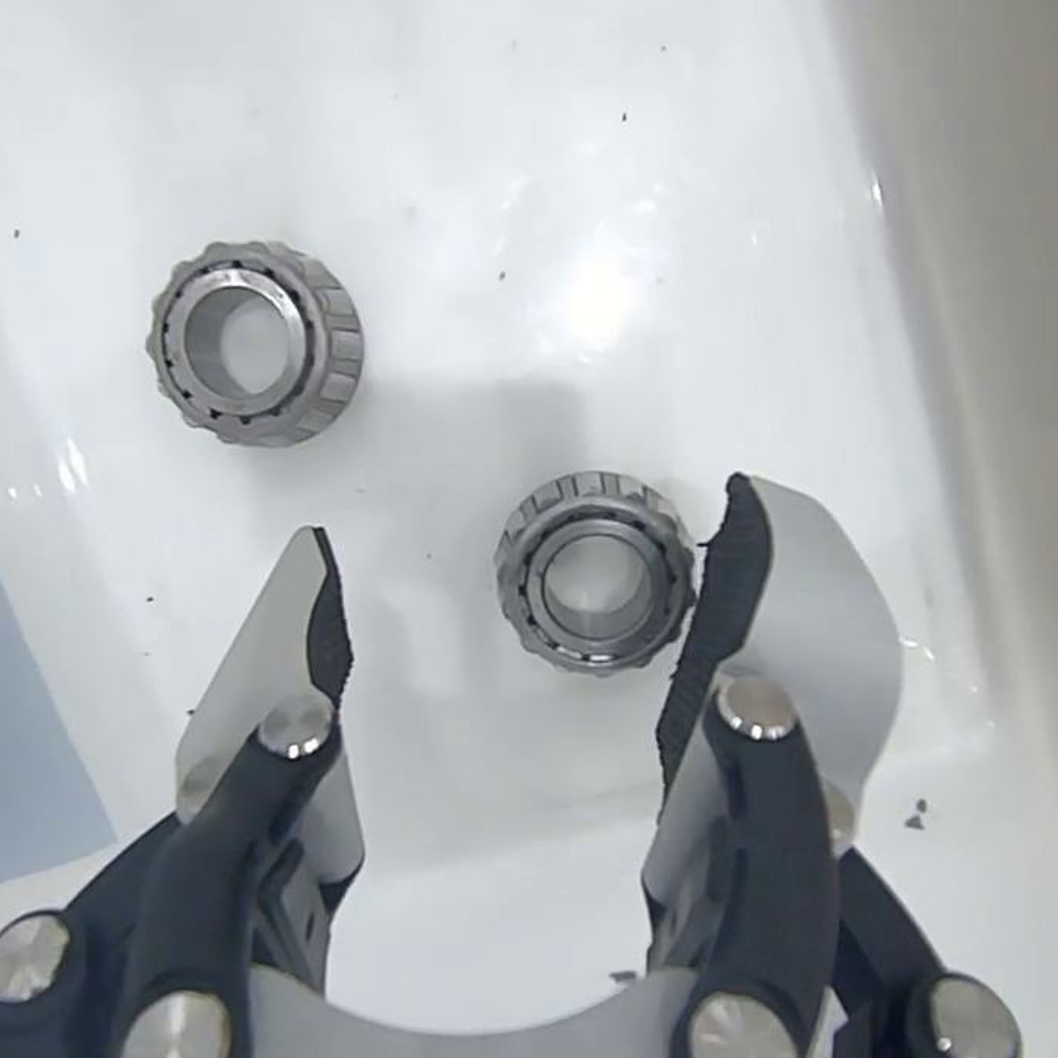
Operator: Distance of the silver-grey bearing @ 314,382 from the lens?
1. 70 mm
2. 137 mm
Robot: 2. 137 mm
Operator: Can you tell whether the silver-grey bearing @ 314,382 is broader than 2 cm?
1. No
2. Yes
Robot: 2. Yes
